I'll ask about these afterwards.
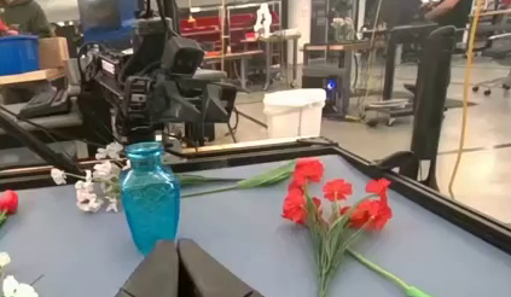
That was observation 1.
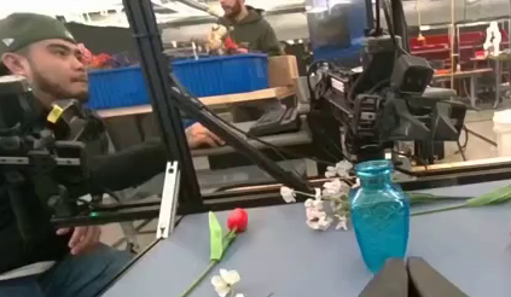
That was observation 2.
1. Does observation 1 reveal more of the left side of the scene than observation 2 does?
no
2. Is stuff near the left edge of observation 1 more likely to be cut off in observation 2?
no
